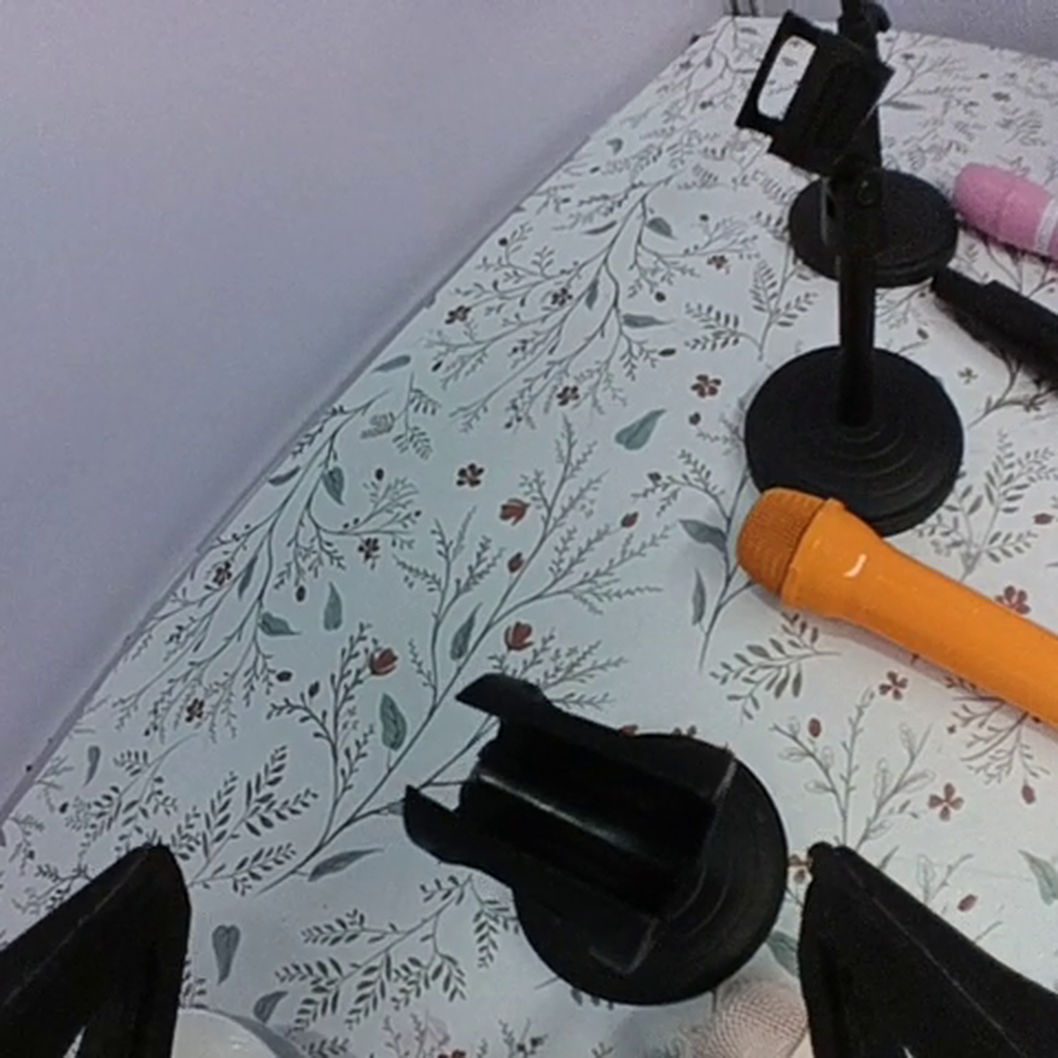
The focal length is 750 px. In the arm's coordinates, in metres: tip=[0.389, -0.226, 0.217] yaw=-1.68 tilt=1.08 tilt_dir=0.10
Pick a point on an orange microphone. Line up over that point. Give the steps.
Orange microphone: at (805, 545)
Spot straight below the gripper: (533, 909)
Gap right in the image ≈ 0.071 m
Gap up in the image ≈ 0.141 m
Image right, in the arm's axes = (cos(yaw), sin(yaw)) = (cos(-1.68), sin(-1.68)) = (-0.109, -0.994)
Image up, in the arm's axes = (-sin(yaw), cos(yaw)) = (0.994, -0.109)
Move = gap right · image right + gap up · image up = 0.071 · (-0.109, -0.994) + 0.141 · (0.994, -0.109) = (0.132, -0.086) m
Target = tip + move = (0.389, -0.226) + (0.132, -0.086) = (0.521, -0.312) m
Distance to move = √(0.132² + (-0.086)²) = 0.158 m
Lined up before moving (within 0.02 m)? 0.158 ≥ 0.02, so no
